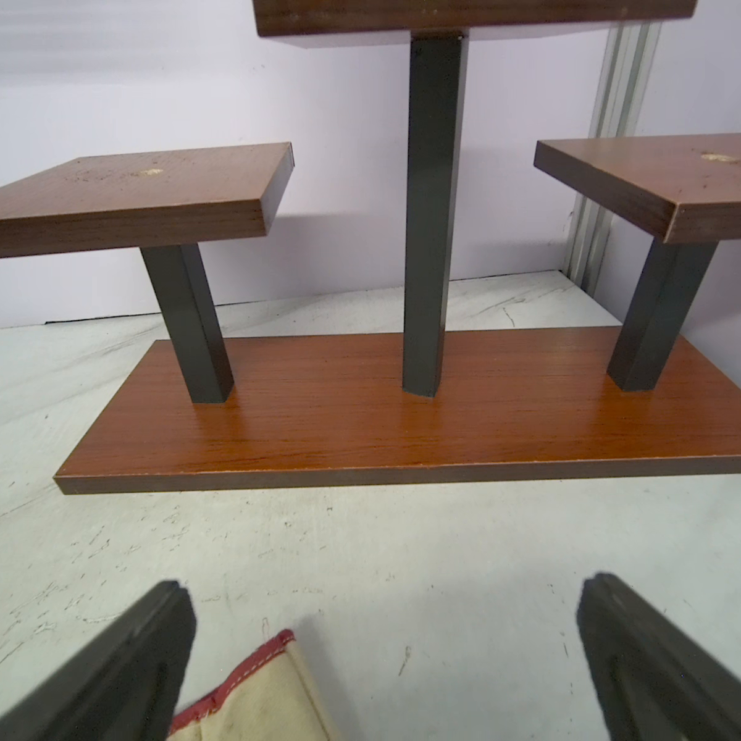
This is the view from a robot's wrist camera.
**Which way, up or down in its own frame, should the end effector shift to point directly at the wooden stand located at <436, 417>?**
down

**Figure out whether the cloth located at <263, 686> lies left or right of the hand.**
left

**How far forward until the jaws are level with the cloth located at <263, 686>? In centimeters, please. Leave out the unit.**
3.1

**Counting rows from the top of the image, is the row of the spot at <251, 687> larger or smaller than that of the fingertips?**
larger

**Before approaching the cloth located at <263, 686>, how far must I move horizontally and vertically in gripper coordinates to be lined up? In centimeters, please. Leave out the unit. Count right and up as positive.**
[-4.8, -9.3]

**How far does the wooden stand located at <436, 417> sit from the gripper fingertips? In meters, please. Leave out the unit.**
0.198

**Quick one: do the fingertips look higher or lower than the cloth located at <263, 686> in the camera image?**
higher

